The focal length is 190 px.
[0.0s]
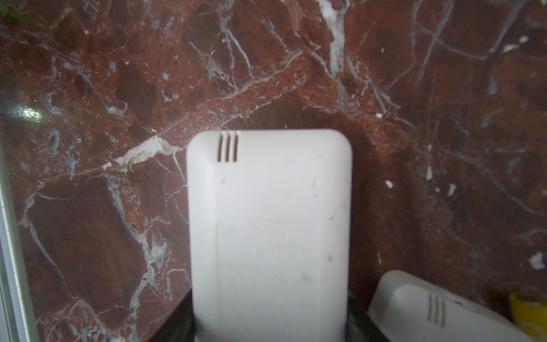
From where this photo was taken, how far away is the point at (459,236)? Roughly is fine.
about 0.09 m
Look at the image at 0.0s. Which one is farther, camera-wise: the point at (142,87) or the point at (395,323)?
the point at (142,87)
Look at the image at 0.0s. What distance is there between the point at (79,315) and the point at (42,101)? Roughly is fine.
about 0.14 m
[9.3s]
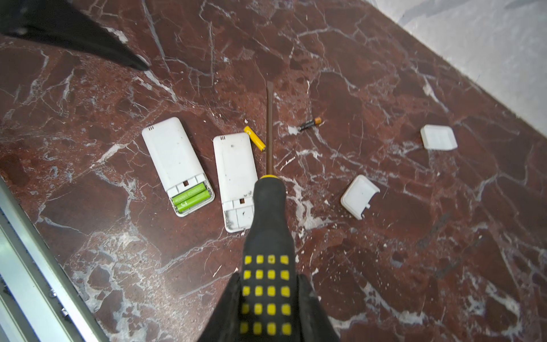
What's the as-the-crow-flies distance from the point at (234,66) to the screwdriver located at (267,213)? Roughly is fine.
about 0.33 m
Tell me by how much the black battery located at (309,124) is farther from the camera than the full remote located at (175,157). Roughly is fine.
about 0.05 m
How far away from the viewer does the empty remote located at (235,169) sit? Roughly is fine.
about 0.27 m
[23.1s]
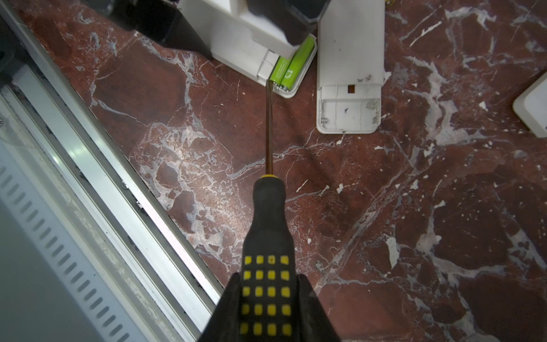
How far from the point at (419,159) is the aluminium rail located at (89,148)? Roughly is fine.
about 0.33 m
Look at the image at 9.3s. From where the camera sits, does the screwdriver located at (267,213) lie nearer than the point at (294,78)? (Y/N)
Y
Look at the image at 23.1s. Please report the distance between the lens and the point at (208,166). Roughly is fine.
about 0.19 m
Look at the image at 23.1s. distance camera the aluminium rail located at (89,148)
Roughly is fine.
about 0.20 m
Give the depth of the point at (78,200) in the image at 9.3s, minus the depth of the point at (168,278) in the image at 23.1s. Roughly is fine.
0.05 m
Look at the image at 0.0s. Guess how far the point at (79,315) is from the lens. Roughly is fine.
about 0.13 m
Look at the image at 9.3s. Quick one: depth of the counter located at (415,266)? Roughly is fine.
about 0.27 m
